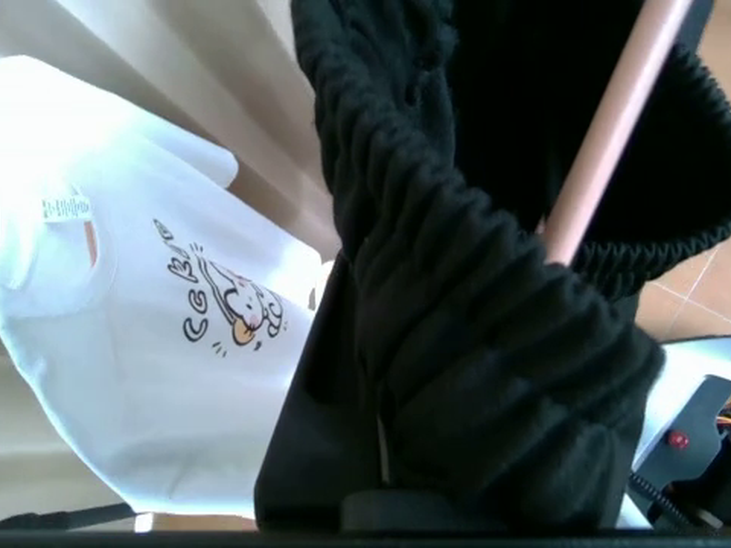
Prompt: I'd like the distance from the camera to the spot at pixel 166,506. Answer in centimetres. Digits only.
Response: 40.4

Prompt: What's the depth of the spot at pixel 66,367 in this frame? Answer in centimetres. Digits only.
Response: 36.8

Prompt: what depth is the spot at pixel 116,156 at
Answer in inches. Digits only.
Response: 21.9

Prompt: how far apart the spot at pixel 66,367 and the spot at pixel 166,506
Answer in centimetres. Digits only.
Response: 14.0

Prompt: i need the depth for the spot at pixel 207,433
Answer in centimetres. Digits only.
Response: 46.3

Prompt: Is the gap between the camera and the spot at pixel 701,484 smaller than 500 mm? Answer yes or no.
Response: No.

